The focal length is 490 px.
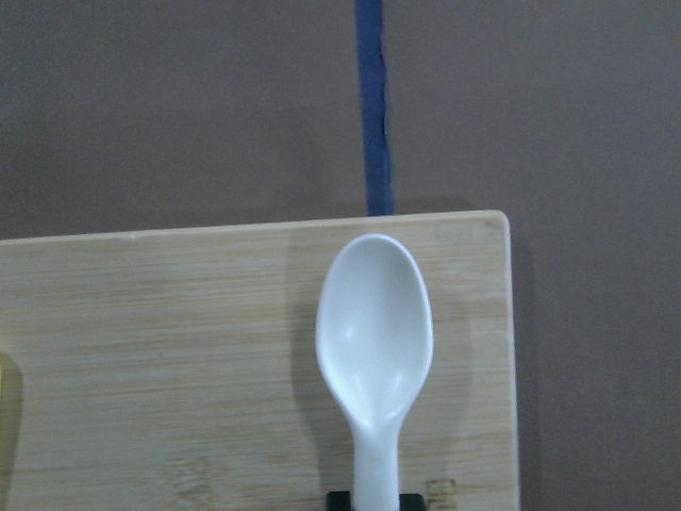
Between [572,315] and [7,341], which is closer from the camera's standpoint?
[7,341]

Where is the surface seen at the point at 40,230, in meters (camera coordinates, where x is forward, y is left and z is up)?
(0.179, 0.109, 0.010)

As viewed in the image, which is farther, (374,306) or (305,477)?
(305,477)

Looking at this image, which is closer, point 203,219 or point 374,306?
point 374,306

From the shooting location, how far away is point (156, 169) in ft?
0.591

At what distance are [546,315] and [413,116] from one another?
89 mm

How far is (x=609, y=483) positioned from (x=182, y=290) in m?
0.173

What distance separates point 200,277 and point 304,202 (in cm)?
4.6

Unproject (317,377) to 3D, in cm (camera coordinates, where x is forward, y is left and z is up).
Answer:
(16.6, 0.8, -4.0)

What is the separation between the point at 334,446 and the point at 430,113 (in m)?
0.123

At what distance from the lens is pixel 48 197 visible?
179 millimetres

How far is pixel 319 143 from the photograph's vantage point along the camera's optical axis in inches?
7.14

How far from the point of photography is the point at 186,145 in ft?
0.591

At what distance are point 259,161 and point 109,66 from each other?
0.209 feet

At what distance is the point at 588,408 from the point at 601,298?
0.042 meters

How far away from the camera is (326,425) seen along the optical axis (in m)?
0.167

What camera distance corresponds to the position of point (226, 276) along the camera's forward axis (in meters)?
0.165

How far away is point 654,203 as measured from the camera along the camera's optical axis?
0.186 metres

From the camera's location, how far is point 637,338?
0.186 metres

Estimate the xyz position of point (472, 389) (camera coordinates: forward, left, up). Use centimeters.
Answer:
(16.7, -4.5, -4.4)

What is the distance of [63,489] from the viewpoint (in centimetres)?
16.5
